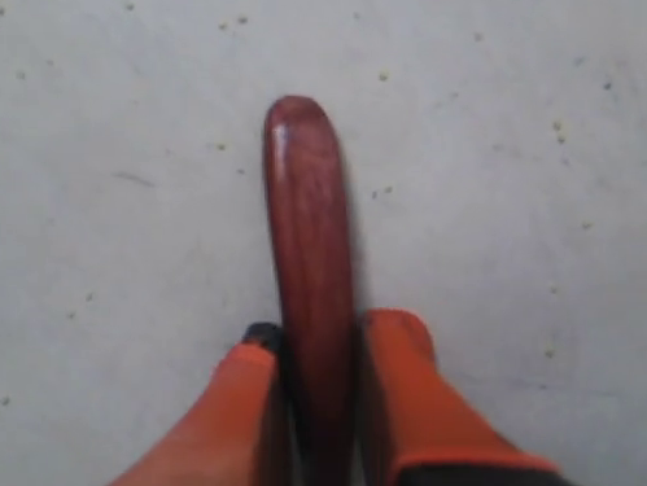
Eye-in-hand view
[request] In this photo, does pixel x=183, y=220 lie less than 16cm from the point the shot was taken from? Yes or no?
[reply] Yes
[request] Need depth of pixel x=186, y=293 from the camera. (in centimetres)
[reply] Maybe 12.4cm.
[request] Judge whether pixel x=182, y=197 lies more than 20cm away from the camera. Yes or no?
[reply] No
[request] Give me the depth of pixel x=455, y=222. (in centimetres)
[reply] 12.2cm, roughly.
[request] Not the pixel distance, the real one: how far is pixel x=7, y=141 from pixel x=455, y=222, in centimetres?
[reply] About 8.5cm, straight-line.
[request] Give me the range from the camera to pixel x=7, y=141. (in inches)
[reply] I'd estimate 4.6in.
